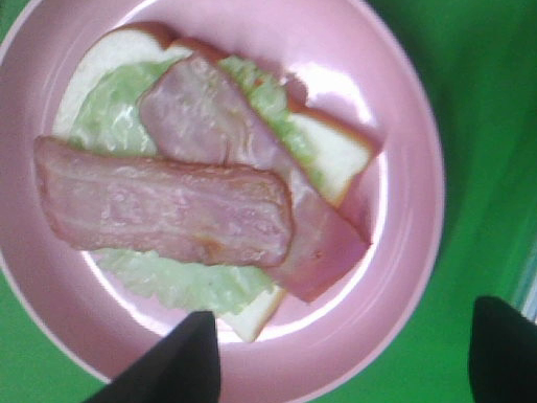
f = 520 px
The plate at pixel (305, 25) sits 6.0 inches from the gripper's fingertips.
